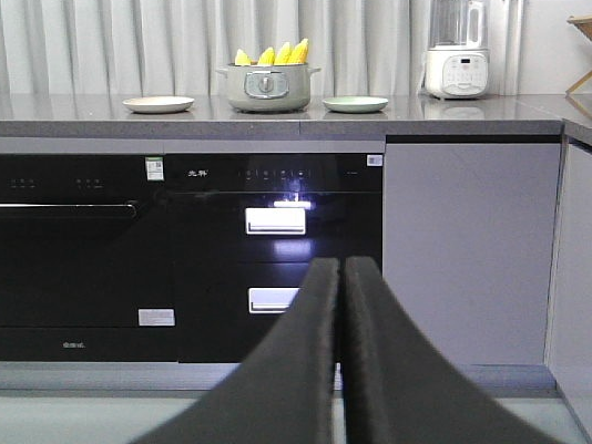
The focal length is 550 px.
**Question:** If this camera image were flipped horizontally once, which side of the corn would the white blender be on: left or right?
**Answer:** left

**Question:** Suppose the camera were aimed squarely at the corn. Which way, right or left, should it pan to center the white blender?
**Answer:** right

